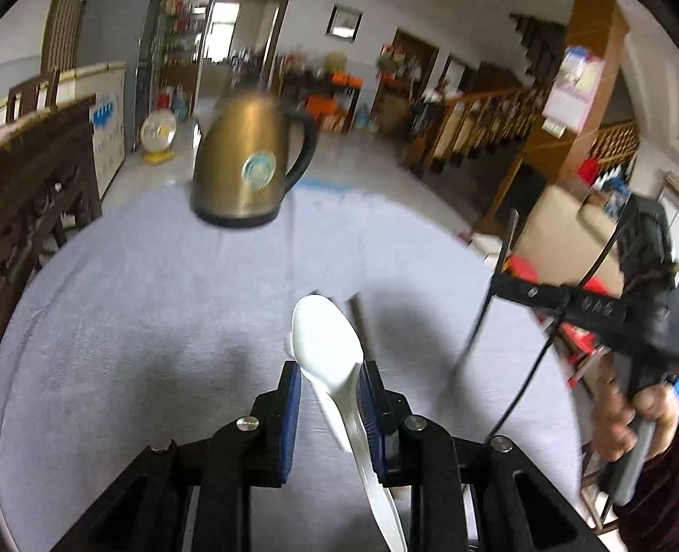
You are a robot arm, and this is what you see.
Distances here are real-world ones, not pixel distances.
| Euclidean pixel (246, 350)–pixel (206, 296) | 107 mm |
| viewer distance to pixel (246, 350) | 345 mm |
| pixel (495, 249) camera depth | 1775 mm |
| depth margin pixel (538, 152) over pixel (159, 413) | 1361 mm |
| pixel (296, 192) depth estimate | 693 mm |
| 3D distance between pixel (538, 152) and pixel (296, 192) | 1957 mm |
